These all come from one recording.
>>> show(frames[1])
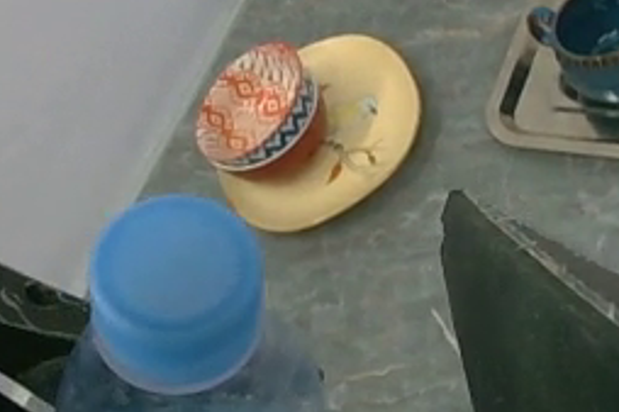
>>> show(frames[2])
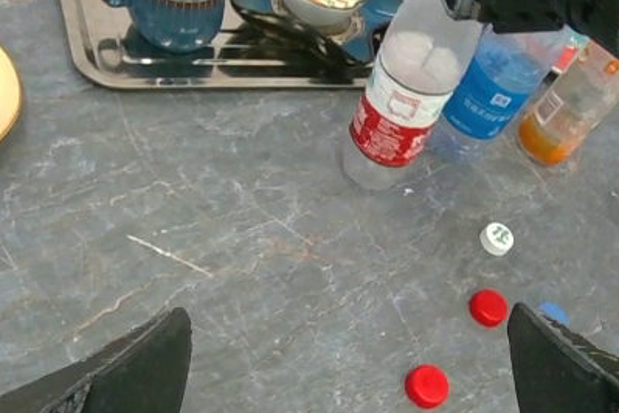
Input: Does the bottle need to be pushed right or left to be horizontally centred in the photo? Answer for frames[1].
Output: Right
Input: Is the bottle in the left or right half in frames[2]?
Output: Right
